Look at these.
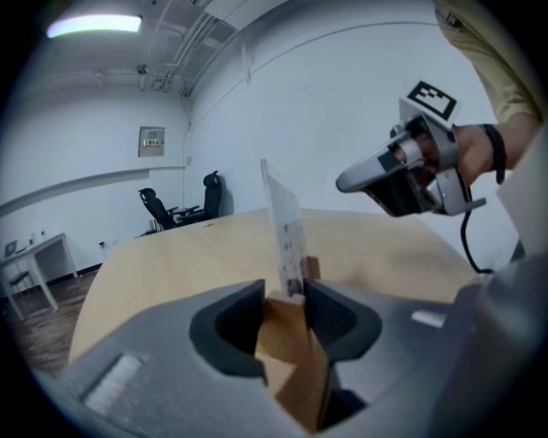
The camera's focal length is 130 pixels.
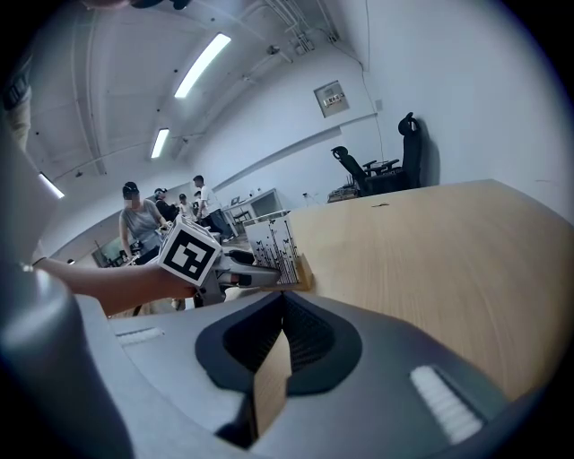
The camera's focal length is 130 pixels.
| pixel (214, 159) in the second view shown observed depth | 330.3 cm. |
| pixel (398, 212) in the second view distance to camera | 31.2 cm. |
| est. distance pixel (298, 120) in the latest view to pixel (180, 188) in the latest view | 428.3 cm. |
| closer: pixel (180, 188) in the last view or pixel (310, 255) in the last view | Pixel (310, 255) in the last view. |
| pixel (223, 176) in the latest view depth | 347.4 cm. |
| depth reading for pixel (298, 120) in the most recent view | 201.6 cm. |
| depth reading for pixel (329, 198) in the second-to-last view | 74.9 cm. |
